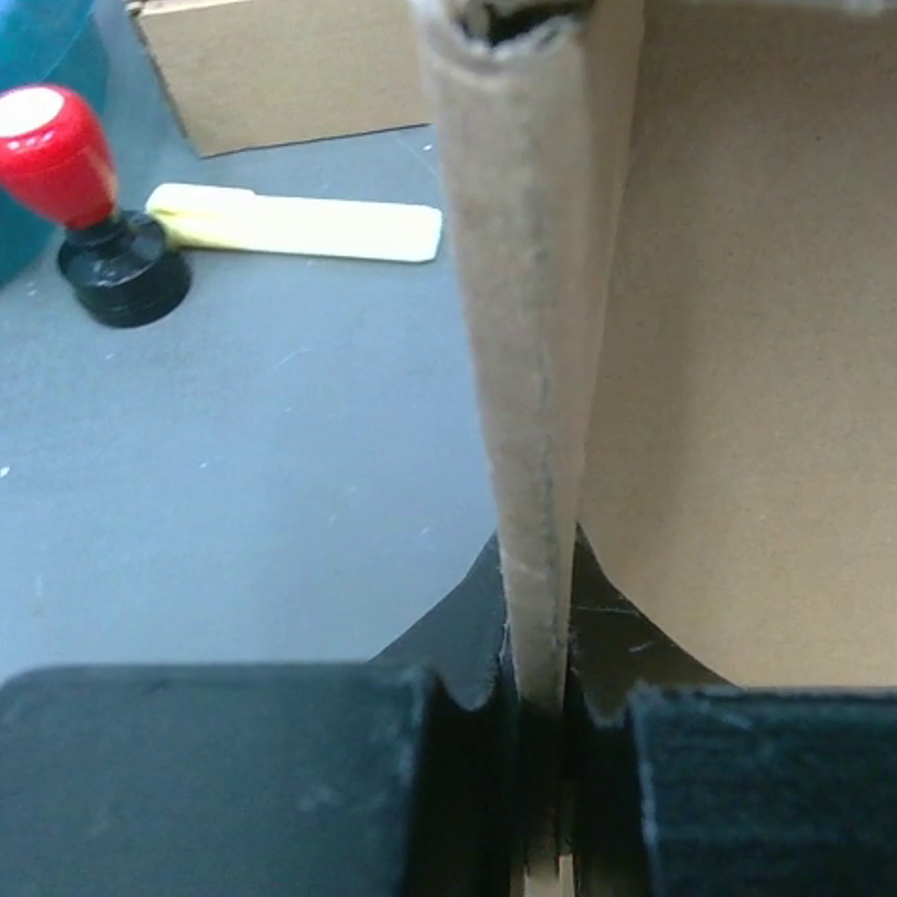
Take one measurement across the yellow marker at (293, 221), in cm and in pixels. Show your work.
Real size ≈ 2.3 cm
Endpoints: (291, 254), (295, 197)
Size in the image = √((295 - 291)² + (254 - 197)²) = 57 px
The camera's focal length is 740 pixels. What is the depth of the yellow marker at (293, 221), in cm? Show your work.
Distance = focal length · real size / size in the image = 740 · 2.3 / 57 = 29.9 cm
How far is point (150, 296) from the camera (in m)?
0.27
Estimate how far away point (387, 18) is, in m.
0.29
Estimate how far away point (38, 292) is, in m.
0.28
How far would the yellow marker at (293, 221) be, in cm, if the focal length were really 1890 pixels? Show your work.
Distance = focal length · real size / size in the image = 1890 · 2.3 / 57 = 76.3 cm
